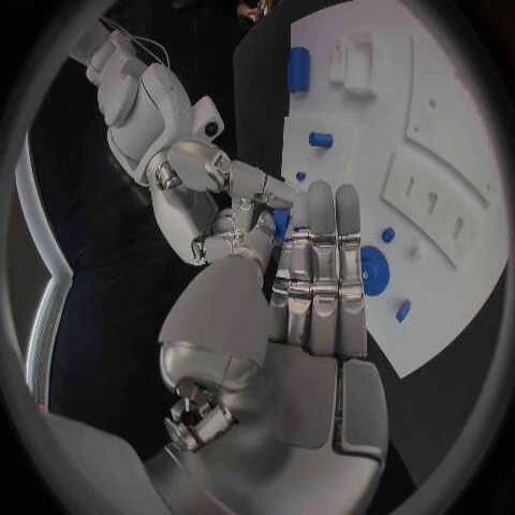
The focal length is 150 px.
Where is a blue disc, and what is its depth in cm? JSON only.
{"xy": [373, 269], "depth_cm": 16.0}
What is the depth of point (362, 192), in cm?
16.2
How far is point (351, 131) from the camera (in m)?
0.145
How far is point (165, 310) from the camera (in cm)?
67.5
